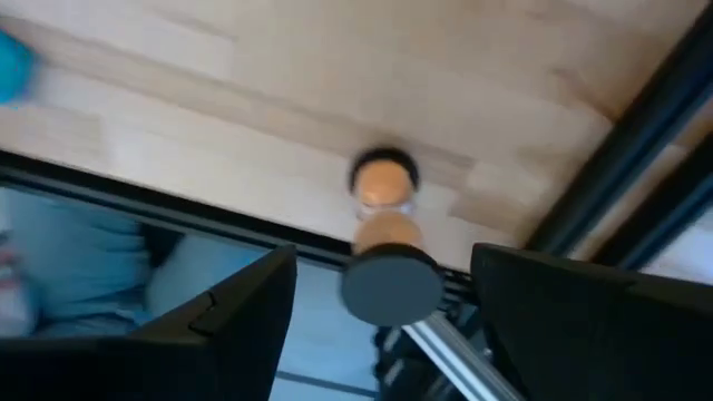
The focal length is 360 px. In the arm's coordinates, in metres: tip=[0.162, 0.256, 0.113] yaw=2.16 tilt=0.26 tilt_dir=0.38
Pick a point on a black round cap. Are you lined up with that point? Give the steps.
Black round cap: pixel (392, 286)
Spot straight below the gripper: (386, 107)
Error right in the picture ≈ 0.004 m
Error up in the picture ≈ -0.043 m
Picture right, in the arm's axes = (cos(yaw), sin(yaw)) = (cos(2.16), sin(2.16)) = (-0.556, 0.831)
Picture up, in the arm's axes = (-sin(yaw), cos(yaw)) = (-0.831, -0.556)
Move = error right · picture right + error up · picture up = 0.004 · (-0.556, 0.831) + (-0.043) · (-0.831, -0.556) = (0.034, 0.027) m
New position = tip + move = (0.162, 0.256) + (0.034, 0.027) = (0.196, 0.283) m
Length of the move = √(0.034² + 0.027²) = 0.043 m
Lined up (within 0.02 m)? 0.043 ≥ 0.02, so no
